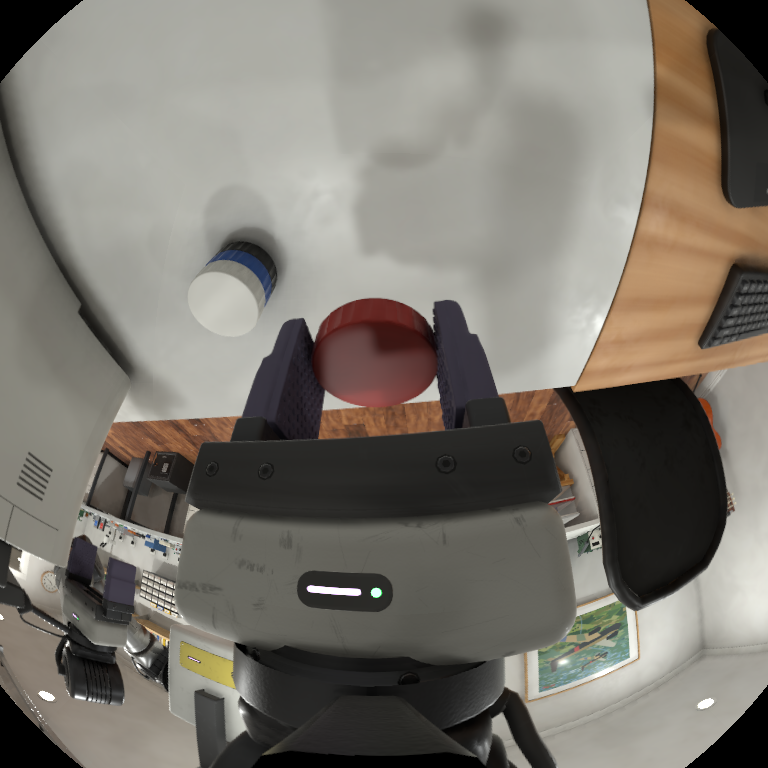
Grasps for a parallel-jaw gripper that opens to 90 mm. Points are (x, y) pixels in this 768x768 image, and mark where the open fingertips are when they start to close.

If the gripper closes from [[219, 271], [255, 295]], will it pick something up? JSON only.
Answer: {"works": false, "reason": "too_narrow"}

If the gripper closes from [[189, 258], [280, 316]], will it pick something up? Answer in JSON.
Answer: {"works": true}

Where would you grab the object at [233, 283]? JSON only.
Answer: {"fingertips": [[199, 254], [277, 309]]}

